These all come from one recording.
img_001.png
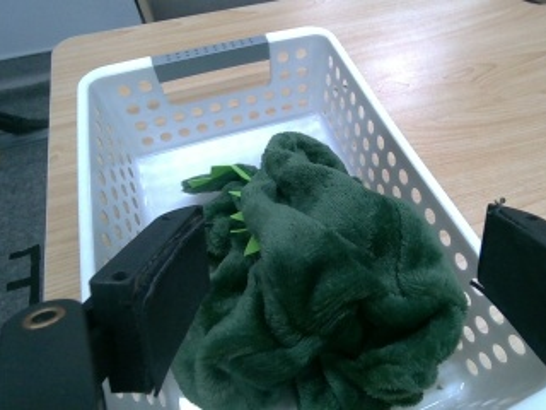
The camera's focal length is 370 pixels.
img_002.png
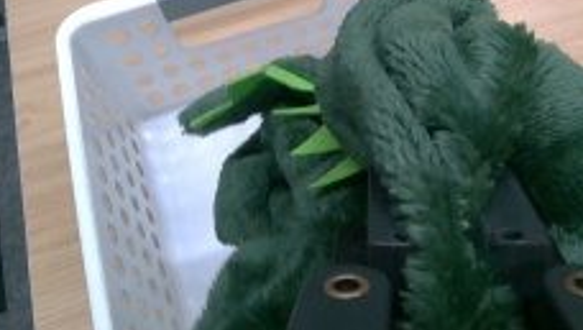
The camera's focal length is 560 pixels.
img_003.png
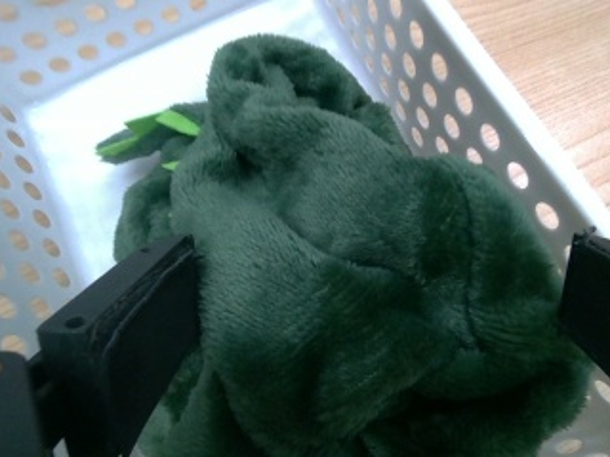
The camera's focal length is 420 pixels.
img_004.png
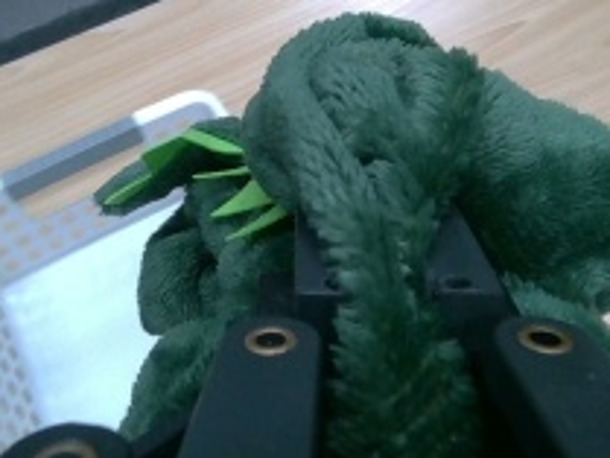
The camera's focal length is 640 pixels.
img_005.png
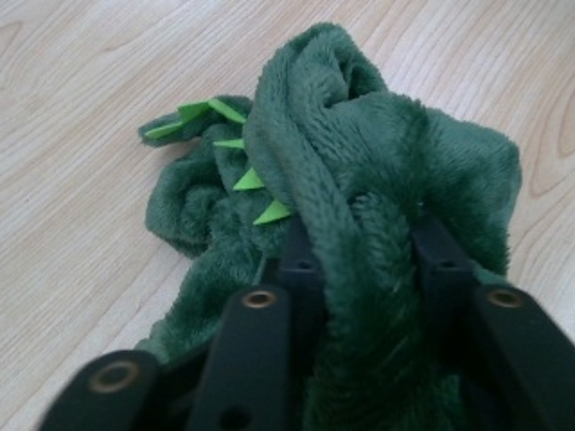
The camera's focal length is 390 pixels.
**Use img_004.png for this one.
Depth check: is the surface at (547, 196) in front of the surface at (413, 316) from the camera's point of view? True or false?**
false

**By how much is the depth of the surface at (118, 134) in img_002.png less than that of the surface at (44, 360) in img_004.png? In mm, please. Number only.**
79

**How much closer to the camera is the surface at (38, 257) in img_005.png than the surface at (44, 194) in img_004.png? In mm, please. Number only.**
204

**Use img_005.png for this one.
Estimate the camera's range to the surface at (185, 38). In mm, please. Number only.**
216

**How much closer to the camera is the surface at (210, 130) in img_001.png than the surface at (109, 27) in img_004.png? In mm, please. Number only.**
208

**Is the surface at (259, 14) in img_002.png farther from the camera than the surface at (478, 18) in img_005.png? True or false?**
true

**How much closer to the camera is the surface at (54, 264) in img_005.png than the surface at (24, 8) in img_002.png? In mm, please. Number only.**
197

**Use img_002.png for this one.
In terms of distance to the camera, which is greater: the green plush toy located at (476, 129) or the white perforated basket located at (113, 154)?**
white perforated basket

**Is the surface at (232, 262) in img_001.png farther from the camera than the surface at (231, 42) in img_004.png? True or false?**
false

